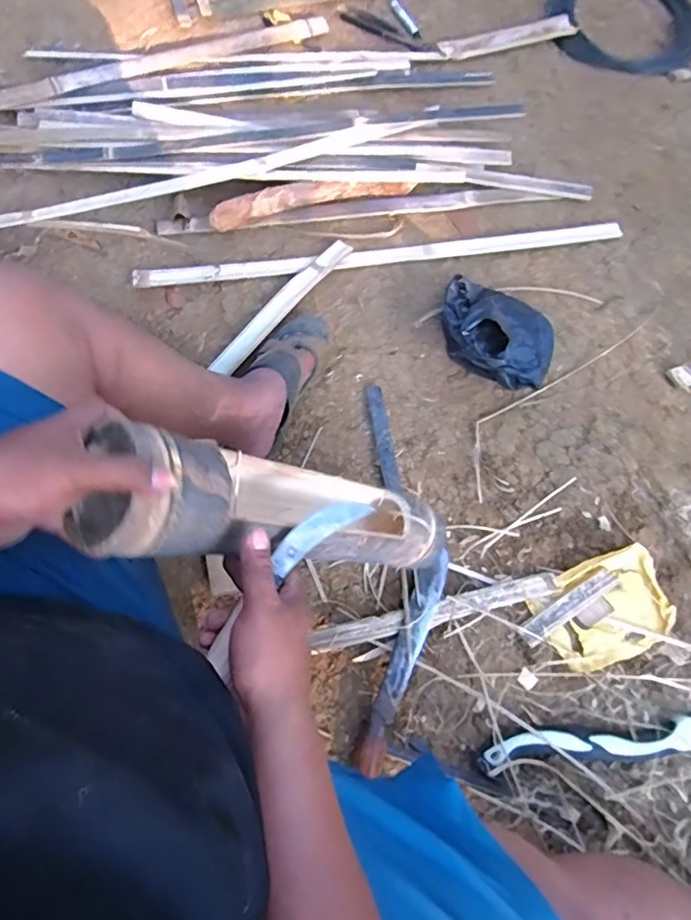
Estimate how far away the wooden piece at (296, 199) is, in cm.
100.6
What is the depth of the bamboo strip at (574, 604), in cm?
77.0
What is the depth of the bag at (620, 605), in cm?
77.3
